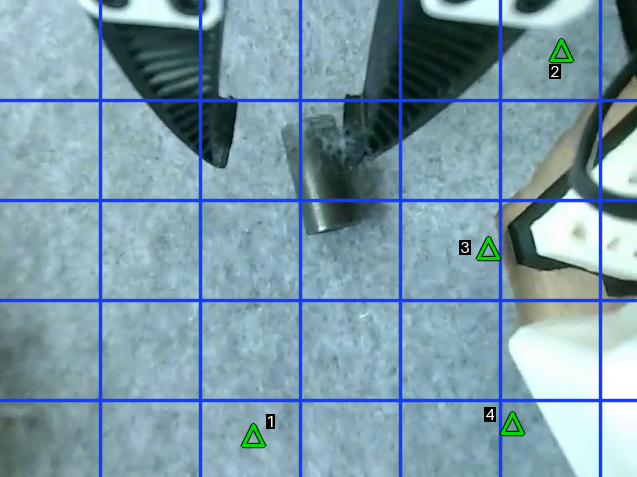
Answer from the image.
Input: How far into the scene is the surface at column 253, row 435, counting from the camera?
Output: 0.147 metres.
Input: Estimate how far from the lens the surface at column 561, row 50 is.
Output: 0.146 metres.
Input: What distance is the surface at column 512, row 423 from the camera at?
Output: 0.141 metres.
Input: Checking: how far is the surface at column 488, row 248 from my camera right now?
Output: 0.144 metres.
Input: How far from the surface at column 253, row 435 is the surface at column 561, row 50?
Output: 0.161 metres.
